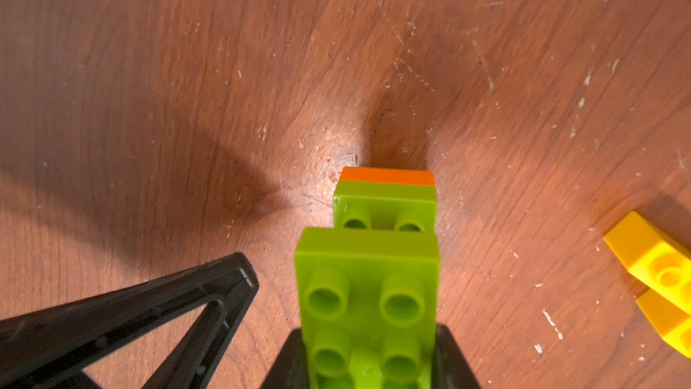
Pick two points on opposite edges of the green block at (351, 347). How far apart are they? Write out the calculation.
True span ≈ 2.9 cm
Edge pixels: (305, 346), (432, 350)
Span in the image = sqrt((432 - 305)^2 + (350 - 346)^2) = 127 px
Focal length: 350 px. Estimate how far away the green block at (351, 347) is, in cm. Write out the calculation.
Depth = focal length * true span / span in the image = 350 * 2.9 / 127 = 8.0 cm
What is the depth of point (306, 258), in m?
0.078
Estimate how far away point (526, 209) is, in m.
0.144
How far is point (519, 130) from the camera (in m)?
0.133
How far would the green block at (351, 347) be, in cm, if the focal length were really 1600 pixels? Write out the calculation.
Depth = focal length * true span / span in the image = 1600 * 2.9 / 127 = 36.5 cm
